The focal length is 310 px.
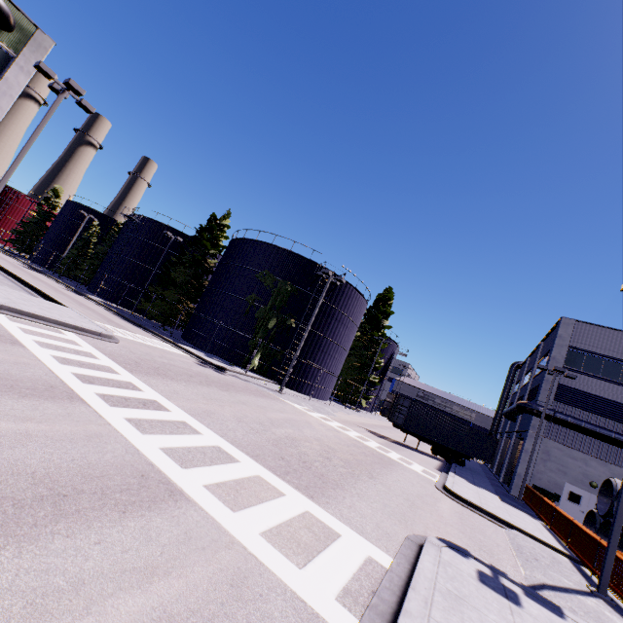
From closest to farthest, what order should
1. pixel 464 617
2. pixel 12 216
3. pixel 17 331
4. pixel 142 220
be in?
pixel 464 617 < pixel 17 331 < pixel 142 220 < pixel 12 216

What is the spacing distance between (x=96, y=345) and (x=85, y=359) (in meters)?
3.26

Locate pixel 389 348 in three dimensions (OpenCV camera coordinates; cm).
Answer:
(1281, 612, 5091)

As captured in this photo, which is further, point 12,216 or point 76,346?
point 12,216

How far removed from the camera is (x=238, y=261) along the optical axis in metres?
32.0

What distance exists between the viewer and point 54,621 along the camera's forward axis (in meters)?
2.56

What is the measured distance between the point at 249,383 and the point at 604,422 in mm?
26503

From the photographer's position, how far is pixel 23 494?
3.71 meters

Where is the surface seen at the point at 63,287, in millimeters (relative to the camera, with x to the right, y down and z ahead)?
(-25897, -2493, 32562)

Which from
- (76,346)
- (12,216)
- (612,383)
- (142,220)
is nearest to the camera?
(76,346)

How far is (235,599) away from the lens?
355 cm

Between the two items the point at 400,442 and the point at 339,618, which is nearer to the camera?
the point at 339,618

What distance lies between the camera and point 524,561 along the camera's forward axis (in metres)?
9.44

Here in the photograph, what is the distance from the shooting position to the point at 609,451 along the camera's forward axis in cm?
2264

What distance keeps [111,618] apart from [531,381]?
38788 millimetres

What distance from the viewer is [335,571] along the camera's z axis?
4.88 metres

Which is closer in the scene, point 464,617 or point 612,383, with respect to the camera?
point 464,617

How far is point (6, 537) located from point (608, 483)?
23.3 metres

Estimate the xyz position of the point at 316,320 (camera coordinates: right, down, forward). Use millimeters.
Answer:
(527, 911, 30672)

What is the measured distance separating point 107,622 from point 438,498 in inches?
520

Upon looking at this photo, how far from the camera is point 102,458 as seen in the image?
5.16 meters

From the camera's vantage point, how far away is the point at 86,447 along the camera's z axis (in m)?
5.25

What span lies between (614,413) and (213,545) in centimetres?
3085
